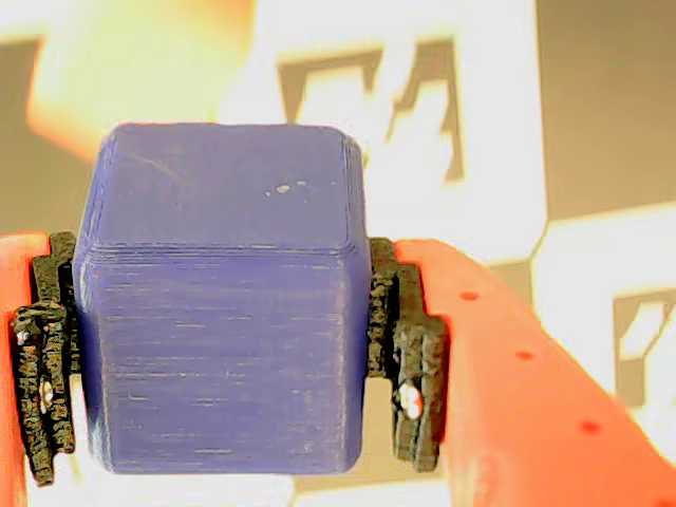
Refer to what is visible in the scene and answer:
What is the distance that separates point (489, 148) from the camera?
0.536 feet

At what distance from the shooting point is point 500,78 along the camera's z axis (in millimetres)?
158

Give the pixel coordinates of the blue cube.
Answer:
(223,305)

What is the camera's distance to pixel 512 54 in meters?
0.156

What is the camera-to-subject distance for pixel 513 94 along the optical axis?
0.159m

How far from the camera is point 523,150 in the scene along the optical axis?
164 millimetres

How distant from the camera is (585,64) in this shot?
0.514 ft

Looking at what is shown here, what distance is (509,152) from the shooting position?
164 mm
